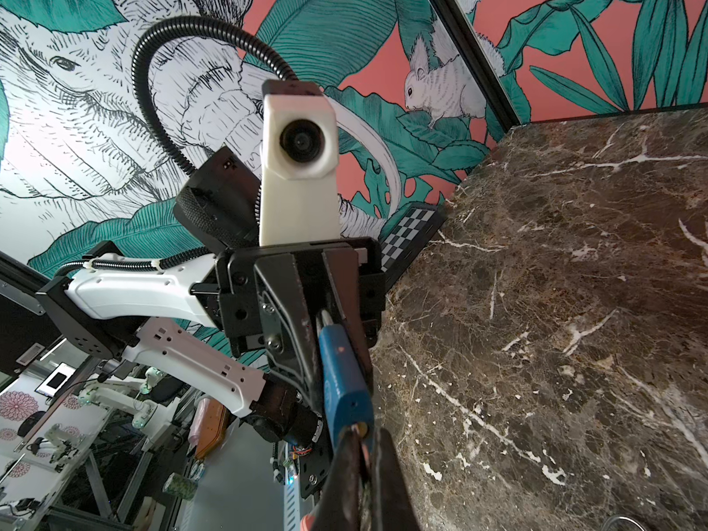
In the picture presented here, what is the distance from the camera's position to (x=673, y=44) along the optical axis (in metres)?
0.408

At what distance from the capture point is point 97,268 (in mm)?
363

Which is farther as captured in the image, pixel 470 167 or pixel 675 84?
pixel 470 167

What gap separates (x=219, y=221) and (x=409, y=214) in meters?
0.597

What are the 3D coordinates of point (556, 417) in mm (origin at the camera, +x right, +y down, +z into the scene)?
(210, 148, 298)

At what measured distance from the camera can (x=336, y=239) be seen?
0.195m

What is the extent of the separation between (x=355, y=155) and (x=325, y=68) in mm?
178

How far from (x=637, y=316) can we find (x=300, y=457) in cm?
53.5

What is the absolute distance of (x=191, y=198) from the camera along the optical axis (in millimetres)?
220

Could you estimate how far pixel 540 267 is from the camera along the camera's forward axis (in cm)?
42.4

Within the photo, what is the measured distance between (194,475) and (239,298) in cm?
87.5

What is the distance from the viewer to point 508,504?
0.281 meters

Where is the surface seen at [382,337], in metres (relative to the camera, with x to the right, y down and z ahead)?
(0.057, 0.137, 0.591)

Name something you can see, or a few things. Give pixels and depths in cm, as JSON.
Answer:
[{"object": "key", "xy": [363, 455], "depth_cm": 7.6}]

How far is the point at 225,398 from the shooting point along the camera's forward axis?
17.95 inches

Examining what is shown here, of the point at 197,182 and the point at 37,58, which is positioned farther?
the point at 37,58

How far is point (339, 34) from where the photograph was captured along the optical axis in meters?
0.646

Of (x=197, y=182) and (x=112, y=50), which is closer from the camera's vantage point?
(x=197, y=182)
